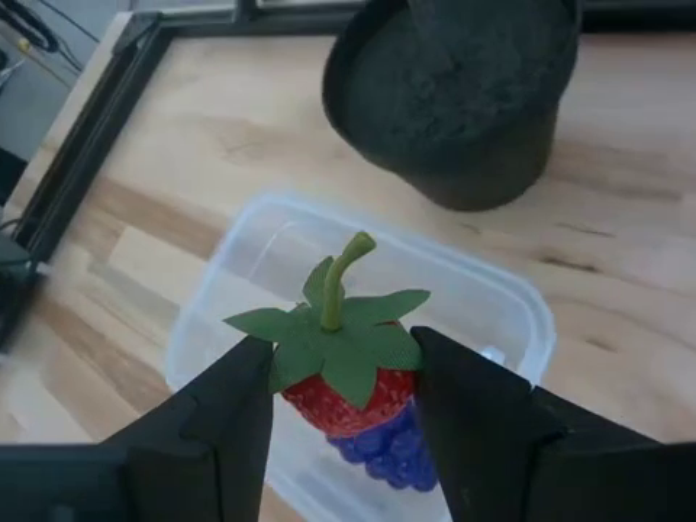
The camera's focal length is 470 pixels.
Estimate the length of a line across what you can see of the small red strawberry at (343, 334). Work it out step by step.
Physical size ≈ 3.9 cm
Edge pixels: (308, 280), (396, 414)
Size in the image = √((396 − 308)² + (414 − 280)²) = 160 px
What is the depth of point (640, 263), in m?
0.23
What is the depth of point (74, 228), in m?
0.52
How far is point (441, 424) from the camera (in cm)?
8.6
